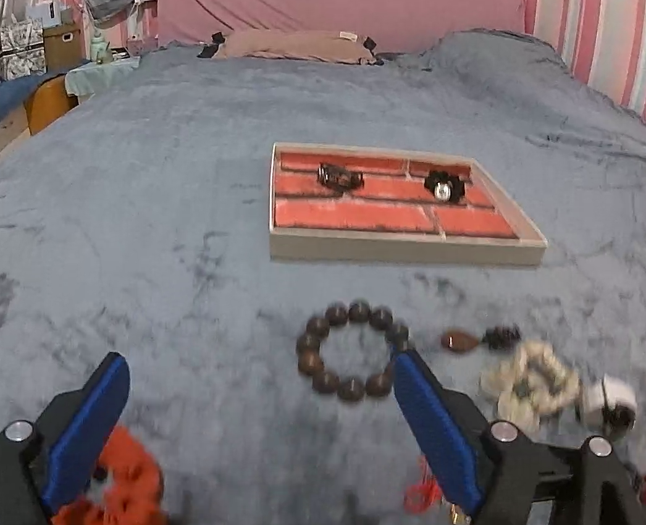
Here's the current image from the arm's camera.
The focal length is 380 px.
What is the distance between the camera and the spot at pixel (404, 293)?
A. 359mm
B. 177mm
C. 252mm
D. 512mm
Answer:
A.
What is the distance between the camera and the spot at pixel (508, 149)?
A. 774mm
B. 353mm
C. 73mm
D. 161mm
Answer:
A.
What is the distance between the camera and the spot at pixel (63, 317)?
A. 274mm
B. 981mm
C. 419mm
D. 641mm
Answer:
A.
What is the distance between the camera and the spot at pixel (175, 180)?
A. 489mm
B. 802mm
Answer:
A.
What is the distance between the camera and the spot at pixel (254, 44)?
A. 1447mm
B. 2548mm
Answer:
A.
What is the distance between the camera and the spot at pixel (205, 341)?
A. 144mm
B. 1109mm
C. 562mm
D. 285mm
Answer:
D.
